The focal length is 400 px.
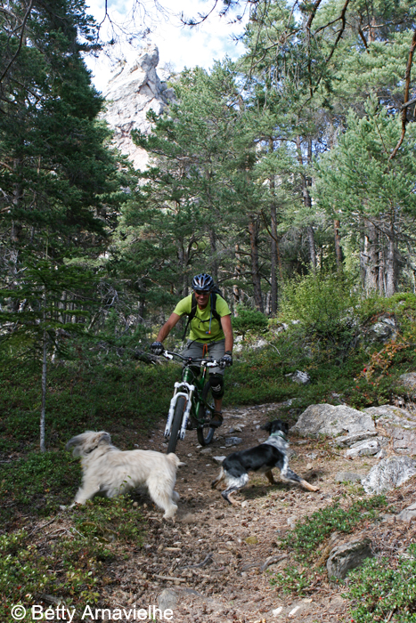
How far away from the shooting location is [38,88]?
41.4 ft

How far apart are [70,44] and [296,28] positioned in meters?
12.3

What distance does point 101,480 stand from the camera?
3852 millimetres

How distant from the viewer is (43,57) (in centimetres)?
1217

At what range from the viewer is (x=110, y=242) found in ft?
68.8

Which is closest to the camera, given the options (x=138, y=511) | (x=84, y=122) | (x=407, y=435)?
(x=138, y=511)

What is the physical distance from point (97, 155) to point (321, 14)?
12764 mm

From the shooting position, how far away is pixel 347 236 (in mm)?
24797

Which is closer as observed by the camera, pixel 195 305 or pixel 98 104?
pixel 195 305

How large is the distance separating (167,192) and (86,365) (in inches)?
674

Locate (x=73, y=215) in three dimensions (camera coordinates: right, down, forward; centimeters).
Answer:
(-555, -395, 1633)

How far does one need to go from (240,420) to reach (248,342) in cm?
603

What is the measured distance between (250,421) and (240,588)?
4825 millimetres

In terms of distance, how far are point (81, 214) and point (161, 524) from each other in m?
15.0

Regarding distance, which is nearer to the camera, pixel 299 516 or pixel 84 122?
pixel 299 516

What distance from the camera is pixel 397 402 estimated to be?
6.77 m

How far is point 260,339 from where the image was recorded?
13.5 m

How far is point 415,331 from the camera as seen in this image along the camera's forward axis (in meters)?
8.95

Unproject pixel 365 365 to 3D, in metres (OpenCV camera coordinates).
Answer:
(3.06, 1.05, 7.67)

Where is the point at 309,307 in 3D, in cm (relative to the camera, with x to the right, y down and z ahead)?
(276, -11, 1074)

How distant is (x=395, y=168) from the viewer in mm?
14398

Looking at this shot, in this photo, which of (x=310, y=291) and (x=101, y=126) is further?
(x=101, y=126)

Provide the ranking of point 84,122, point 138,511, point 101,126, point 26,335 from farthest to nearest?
point 101,126 → point 84,122 → point 26,335 → point 138,511
